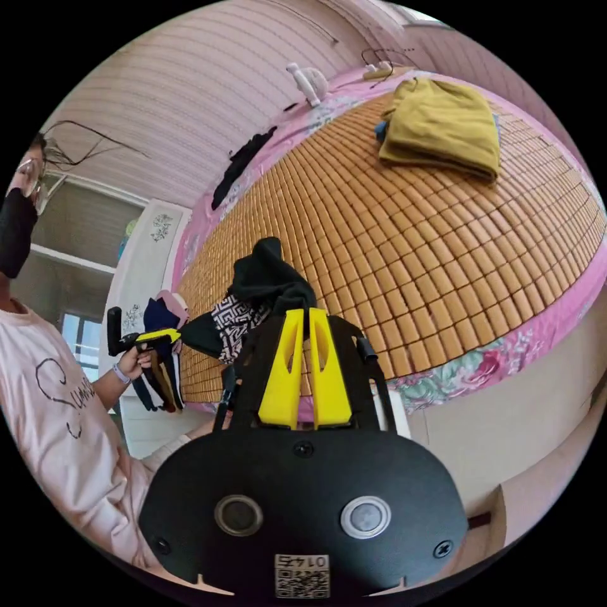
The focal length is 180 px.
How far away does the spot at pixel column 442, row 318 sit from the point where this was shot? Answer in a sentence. From where the picture was taken, the spot at pixel column 442, row 318 is about 181 millimetres away.
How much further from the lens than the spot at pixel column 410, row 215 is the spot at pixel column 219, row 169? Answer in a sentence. Relative to the camera, the spot at pixel column 219, row 169 is deeper than the spot at pixel column 410, row 215 by 974 millimetres.
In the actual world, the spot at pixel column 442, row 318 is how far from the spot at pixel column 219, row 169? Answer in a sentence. distance from the spot at pixel column 442, row 318 to the spot at pixel column 219, row 169 is roughly 1885 millimetres
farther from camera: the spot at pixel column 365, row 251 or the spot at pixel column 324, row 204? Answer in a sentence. In terms of distance to the camera, between the spot at pixel column 365, row 251 and the spot at pixel column 324, row 204 the larger belongs to the spot at pixel column 324, row 204.
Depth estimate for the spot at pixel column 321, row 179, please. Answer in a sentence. The distance from the camera to the spot at pixel column 321, row 179 is 369 millimetres.
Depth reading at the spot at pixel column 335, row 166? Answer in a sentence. The picture puts the spot at pixel column 335, row 166 at a depth of 351 millimetres.
